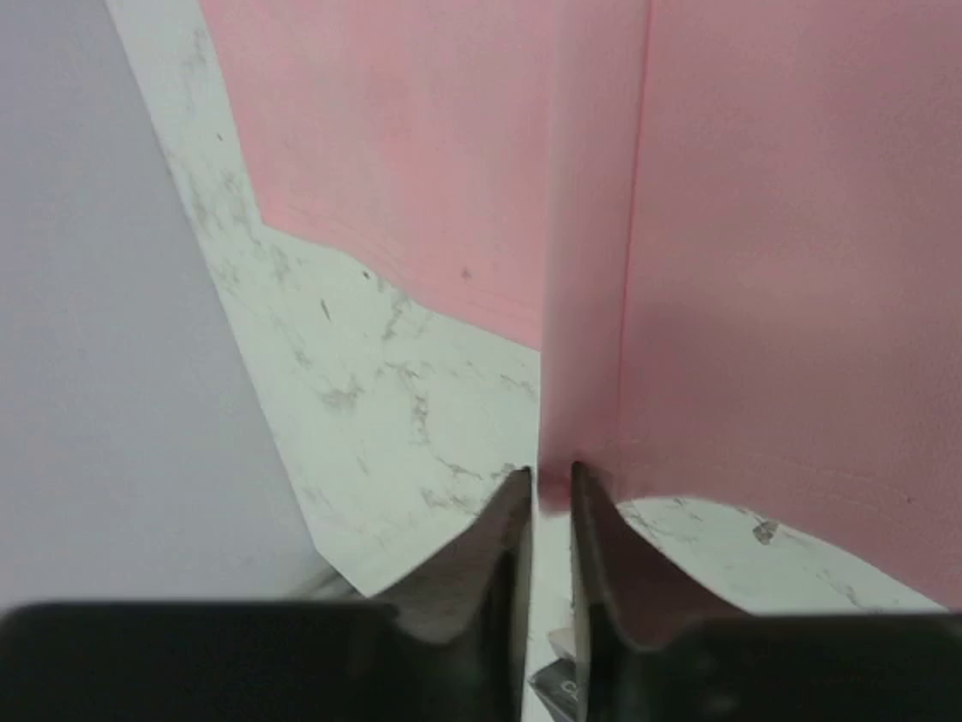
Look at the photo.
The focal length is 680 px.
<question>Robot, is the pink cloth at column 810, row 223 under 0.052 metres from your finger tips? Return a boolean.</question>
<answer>False</answer>
